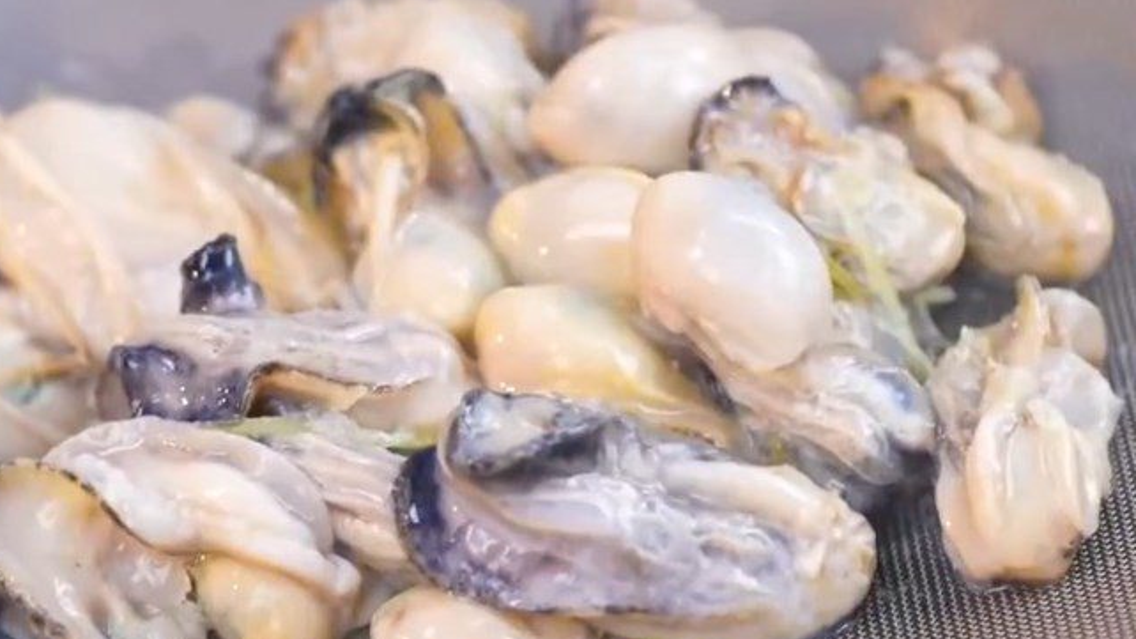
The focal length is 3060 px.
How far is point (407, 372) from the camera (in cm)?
38.9
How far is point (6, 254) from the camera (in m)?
0.433
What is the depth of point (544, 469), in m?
0.363
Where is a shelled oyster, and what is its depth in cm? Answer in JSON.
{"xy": [629, 530], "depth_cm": 36.2}
